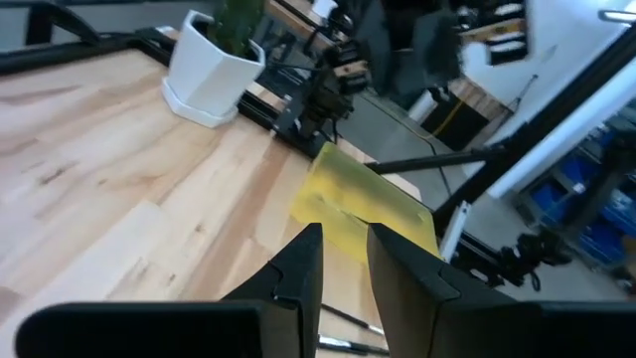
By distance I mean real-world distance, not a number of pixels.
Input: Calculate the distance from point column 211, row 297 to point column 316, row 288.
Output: Around 30.0 centimeters.
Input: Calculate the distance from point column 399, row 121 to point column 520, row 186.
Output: Around 210.1 centimeters.
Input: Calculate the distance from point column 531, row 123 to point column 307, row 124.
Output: Around 42.3 centimeters.
